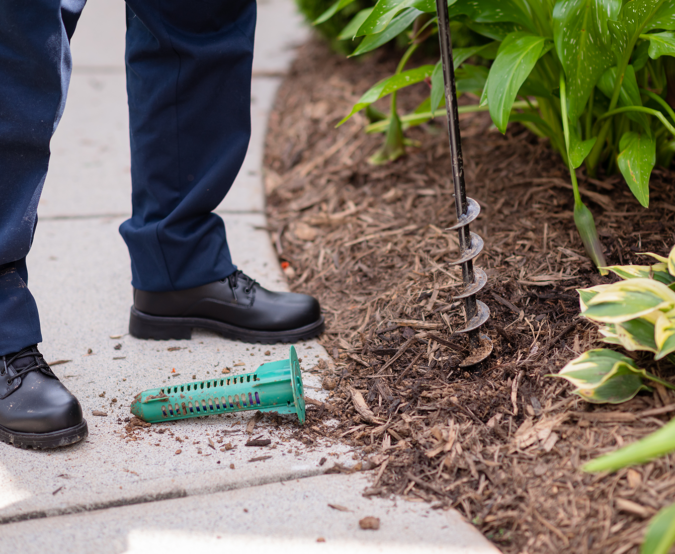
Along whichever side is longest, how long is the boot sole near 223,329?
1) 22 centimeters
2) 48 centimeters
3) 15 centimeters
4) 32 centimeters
4) 32 centimeters
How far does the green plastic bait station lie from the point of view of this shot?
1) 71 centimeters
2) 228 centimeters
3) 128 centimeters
3) 128 centimeters
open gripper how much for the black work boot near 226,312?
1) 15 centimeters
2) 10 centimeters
2) 10 centimeters
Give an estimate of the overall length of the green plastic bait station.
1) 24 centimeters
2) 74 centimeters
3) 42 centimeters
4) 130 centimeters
1) 24 centimeters
